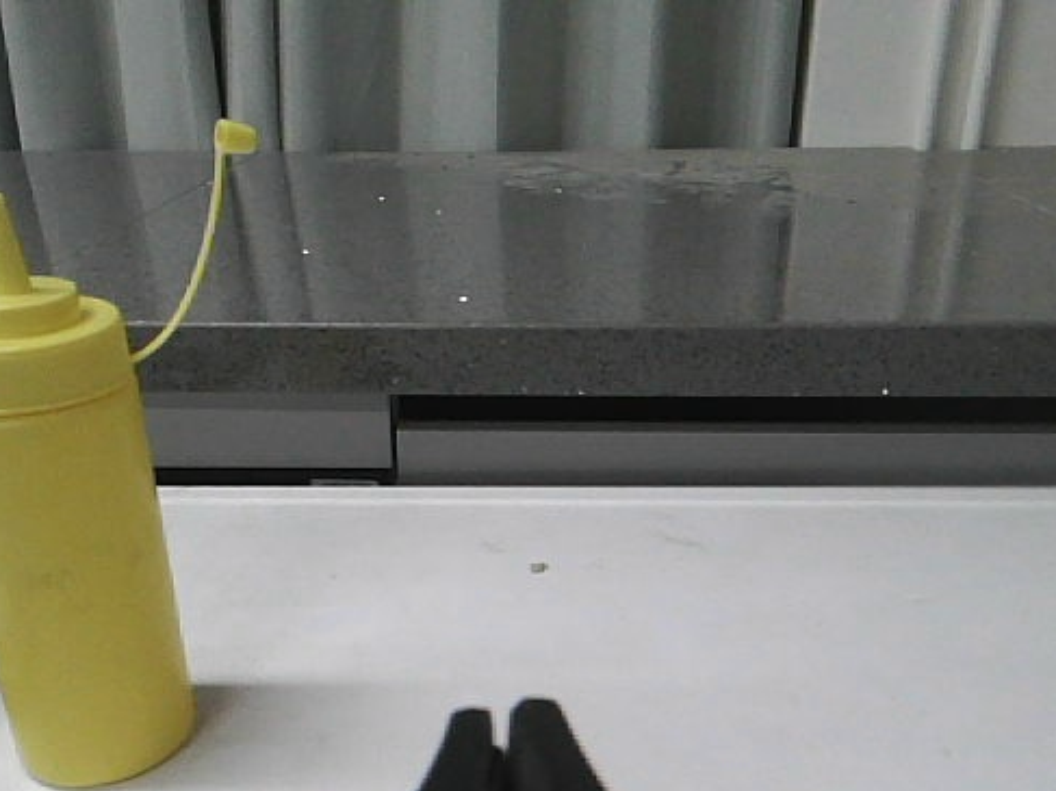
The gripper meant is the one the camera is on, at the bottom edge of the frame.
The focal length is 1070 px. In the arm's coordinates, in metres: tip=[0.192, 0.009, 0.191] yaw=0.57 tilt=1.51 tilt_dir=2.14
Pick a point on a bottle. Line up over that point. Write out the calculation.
Bottle: pixel (24, 362)
Going straight down, the gripper lands: below the picture
Gap right in the picture ≈ -0.144 m
Gap up in the picture ≈ 0.206 m
Picture right, in the arm's axes = (cos(yaw), sin(yaw)) = (cos(0.57), sin(0.57)) = (0.842, 0.540)
Picture up, in the arm's axes = (-sin(yaw), cos(yaw)) = (-0.540, 0.842)
Move = gap right · picture right + gap up · picture up = -0.144 · (0.842, 0.540) + 0.206 · (-0.540, 0.842) = (-0.232, 0.096) m
Target = tip + move = (0.192, 0.009) + (-0.232, 0.096) = (-0.040, 0.105) m
Distance to move = √((-0.232)² + 0.096²) = 0.251 m
Lined up before the move (within 0.02 m)? 0.251 ≥ 0.02, so no
